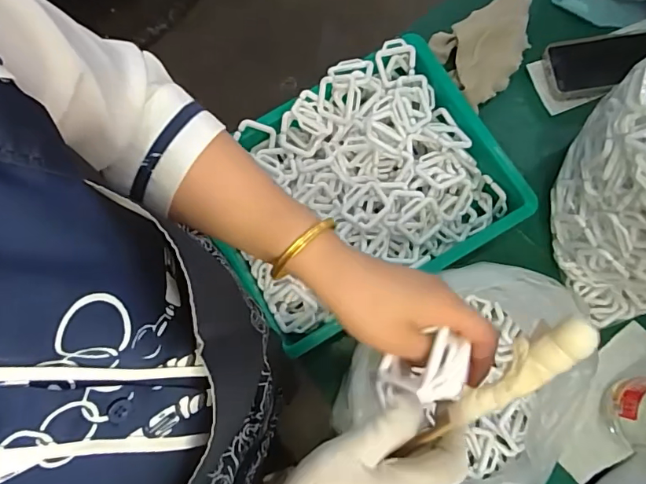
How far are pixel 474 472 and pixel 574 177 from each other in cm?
35.0

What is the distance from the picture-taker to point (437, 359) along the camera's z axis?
308 mm

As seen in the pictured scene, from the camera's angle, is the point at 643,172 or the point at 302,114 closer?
the point at 643,172

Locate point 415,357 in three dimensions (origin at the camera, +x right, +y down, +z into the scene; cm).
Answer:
(6.4, 8.0, 32.6)

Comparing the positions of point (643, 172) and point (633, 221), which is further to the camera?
point (633, 221)

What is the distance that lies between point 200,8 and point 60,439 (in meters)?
1.629

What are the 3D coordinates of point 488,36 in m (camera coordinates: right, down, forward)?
(0.213, -0.265, 0.608)

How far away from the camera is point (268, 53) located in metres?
1.566

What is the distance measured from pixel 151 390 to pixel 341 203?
0.367m

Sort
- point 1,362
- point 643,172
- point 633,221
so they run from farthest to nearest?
point 633,221 > point 643,172 > point 1,362

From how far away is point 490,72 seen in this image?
61.2 centimetres

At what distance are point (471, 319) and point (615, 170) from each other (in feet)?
0.843

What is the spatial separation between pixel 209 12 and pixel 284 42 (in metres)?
0.261

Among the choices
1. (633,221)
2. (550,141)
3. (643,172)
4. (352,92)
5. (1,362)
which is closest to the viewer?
(1,362)

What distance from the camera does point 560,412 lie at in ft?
1.541

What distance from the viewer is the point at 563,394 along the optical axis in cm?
47.1

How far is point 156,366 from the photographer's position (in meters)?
0.229

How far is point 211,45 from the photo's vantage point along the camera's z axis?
1547 millimetres

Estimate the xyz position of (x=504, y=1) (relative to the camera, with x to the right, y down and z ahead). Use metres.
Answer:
(0.245, -0.325, 0.636)

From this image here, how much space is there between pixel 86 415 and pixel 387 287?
19.1 cm

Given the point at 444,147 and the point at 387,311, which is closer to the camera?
the point at 387,311

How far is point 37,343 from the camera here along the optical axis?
18.6 centimetres

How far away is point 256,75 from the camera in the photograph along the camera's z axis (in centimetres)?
157.4
